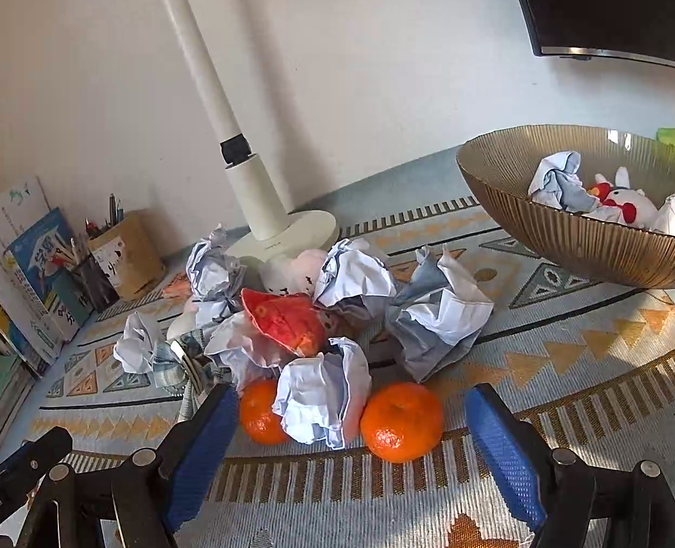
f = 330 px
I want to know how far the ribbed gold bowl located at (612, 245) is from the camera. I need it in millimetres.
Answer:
about 125 millimetres
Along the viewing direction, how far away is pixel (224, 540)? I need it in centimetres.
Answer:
about 13.1 centimetres
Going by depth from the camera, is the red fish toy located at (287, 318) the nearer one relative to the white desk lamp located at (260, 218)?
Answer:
yes
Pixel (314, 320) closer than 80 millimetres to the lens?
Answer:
no
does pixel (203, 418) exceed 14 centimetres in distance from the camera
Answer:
no
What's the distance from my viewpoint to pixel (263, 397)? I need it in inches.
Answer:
about 6.7 inches
